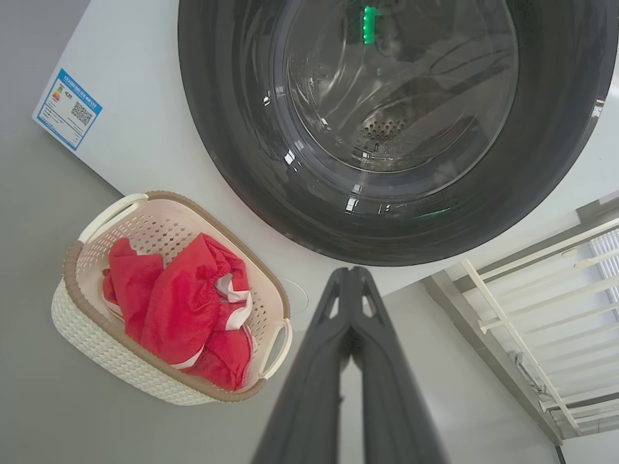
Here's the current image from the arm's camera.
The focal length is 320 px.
Q1. What's the spatial distance between the spot at pixel column 217, row 373 and the spot at pixel column 222, row 338? Report lengths in metres.
A1. 0.043 m.

Q2. For this image, determine the depth of the spot at pixel column 217, row 373. Report lengths in metres.
A2. 0.423 m.

Q3. What is the depth value of the spot at pixel column 60, row 173? Report lengths in metres.
A3. 0.509 m.

Q4. How long would a straight line from the spot at pixel column 60, row 173 to the spot at pixel column 508, row 91 be? Report lengths in metres.
A4. 0.629 m.

